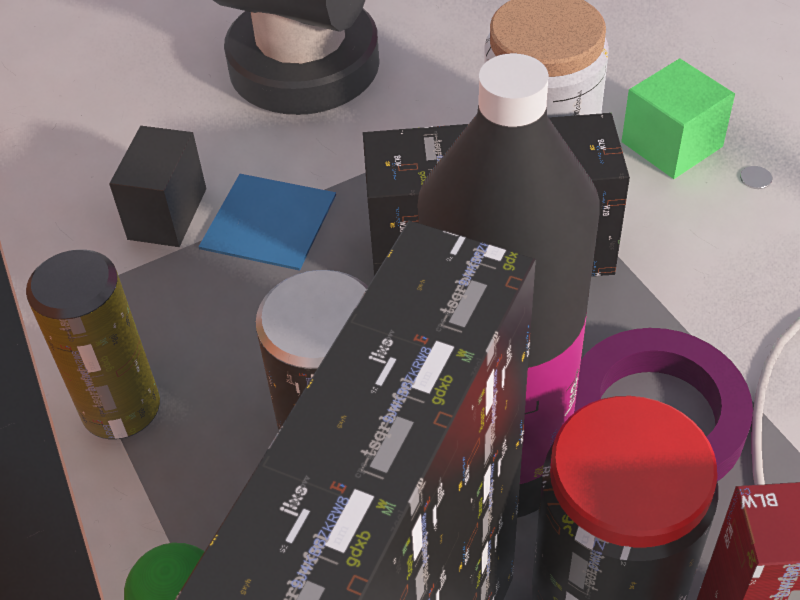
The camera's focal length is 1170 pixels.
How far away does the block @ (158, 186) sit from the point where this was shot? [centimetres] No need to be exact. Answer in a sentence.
The camera sees the block @ (158, 186) at a depth of 83 centimetres.
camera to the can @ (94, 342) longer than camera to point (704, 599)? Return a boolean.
True
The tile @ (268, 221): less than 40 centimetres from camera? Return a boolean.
False
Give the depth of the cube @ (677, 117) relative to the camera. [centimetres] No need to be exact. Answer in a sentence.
The z-distance from the camera to the cube @ (677, 117) is 86 centimetres.
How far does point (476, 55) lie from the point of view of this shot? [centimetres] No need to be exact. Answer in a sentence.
The photo places point (476, 55) at a depth of 101 centimetres.
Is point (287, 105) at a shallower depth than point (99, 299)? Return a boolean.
False
